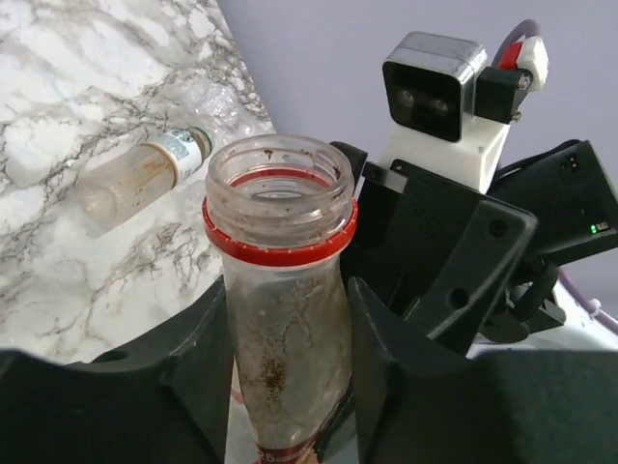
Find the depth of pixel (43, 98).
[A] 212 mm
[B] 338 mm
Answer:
B
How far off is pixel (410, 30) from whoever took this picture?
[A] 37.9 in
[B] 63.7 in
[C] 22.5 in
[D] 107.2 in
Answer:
C
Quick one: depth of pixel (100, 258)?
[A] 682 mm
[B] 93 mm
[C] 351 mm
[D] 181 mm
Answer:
C
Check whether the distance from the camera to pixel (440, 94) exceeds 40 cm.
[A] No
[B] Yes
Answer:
A
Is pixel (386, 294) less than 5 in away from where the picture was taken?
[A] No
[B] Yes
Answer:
A
